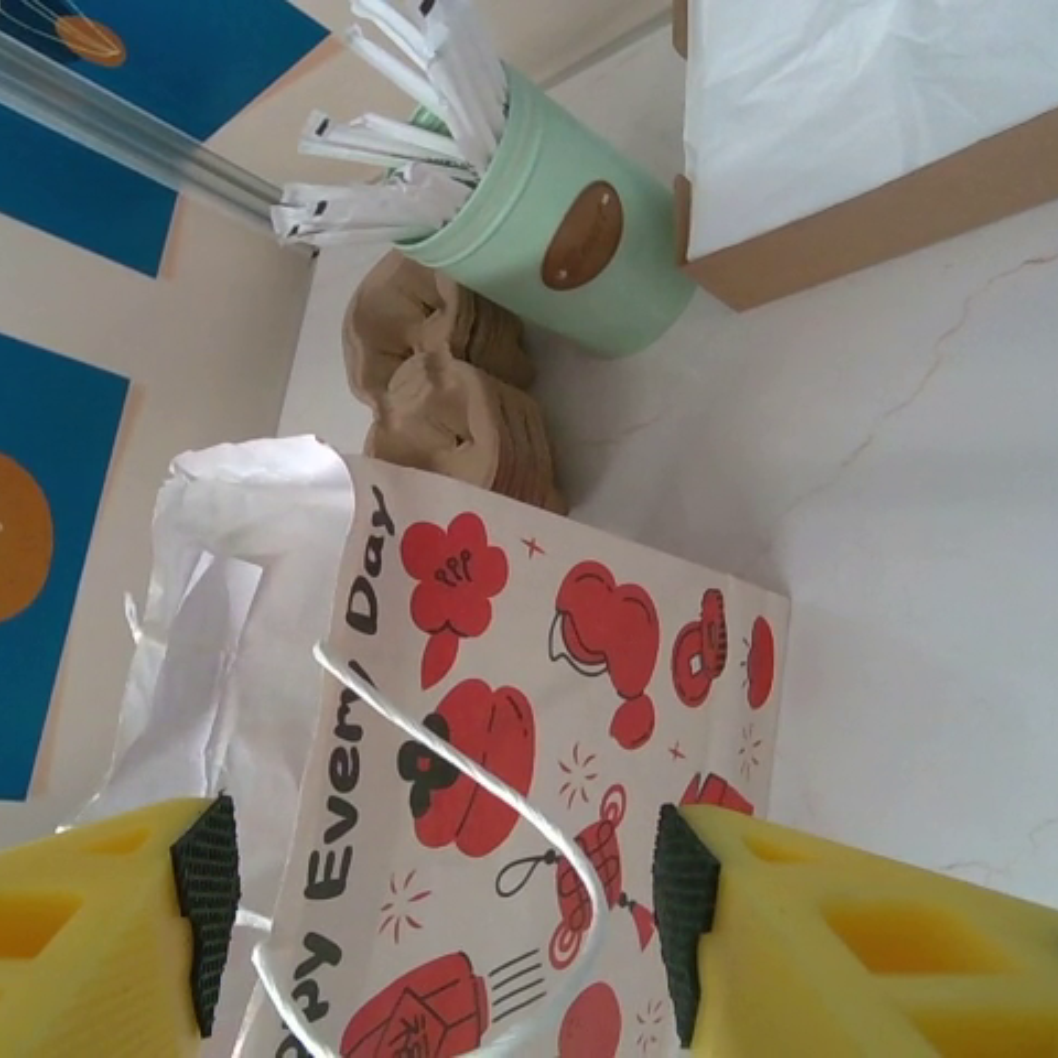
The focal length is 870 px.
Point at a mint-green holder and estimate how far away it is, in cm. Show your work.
Location: (549, 159)
Opposite edges: (518, 314), (619, 153)
Span in the image = √((619 - 518)² + (314 - 153)²) = 190 px
True span ≈ 9.7 cm
Depth = focal length × true span / span in the image = 870 × 9.7 / 190 = 44.4 cm
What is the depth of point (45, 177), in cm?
81.2
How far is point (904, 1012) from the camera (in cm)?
5.6
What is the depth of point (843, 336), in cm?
41.5
